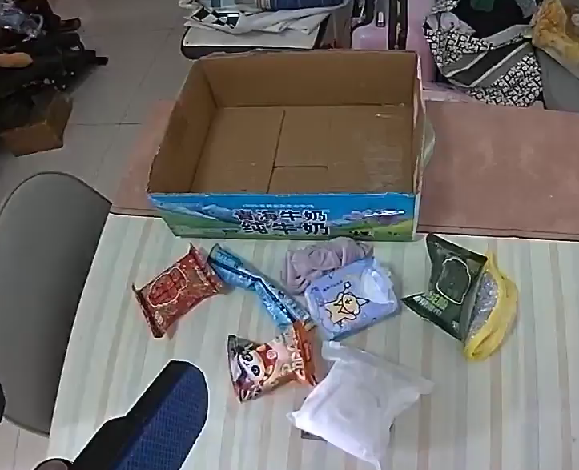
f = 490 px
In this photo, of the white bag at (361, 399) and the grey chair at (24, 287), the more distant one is the grey chair.
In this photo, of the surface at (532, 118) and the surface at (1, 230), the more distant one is the surface at (532, 118).
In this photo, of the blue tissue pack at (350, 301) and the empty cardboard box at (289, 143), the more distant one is the empty cardboard box.
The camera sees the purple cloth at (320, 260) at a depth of 0.609 metres.
